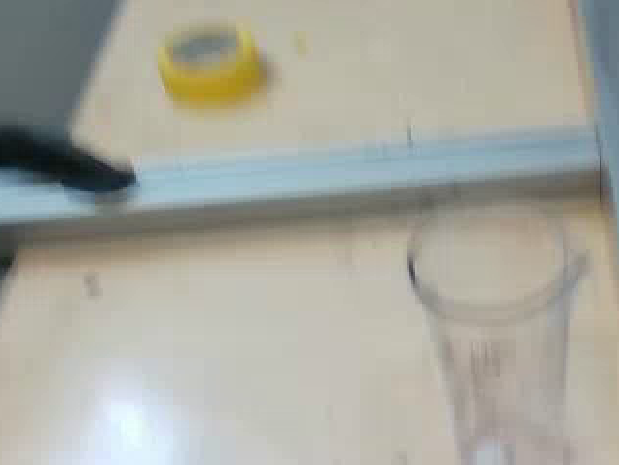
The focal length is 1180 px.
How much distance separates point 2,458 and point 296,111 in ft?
0.804

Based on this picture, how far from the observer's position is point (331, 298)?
0.519 metres

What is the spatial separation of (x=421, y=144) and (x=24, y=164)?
7.39 inches

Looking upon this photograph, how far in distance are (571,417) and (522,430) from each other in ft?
0.216

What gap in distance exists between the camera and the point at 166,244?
56.6cm

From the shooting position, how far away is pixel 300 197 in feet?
1.783

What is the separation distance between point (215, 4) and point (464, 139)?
24.3cm

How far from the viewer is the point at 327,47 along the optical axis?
67.6cm

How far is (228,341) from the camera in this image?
51.0cm

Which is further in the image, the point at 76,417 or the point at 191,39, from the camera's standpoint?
the point at 191,39

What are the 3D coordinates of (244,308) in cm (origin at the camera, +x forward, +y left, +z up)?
(52.3, 2.9, -3.4)

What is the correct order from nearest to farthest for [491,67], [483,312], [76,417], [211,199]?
[483,312] < [76,417] < [211,199] < [491,67]

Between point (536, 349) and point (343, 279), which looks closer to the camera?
point (536, 349)

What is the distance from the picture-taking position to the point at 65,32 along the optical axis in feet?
3.882

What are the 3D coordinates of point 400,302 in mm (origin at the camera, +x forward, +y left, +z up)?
(510, -39, -30)

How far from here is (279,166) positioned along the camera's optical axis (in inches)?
21.90

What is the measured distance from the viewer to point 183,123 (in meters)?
0.640

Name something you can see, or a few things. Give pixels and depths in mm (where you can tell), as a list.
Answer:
- clear measuring glass [497, 347]
- black clamp [41, 156]: 566 mm
- yellow tape roll [211, 61]: 647 mm
- pale wooden table [197, 425]: 477 mm
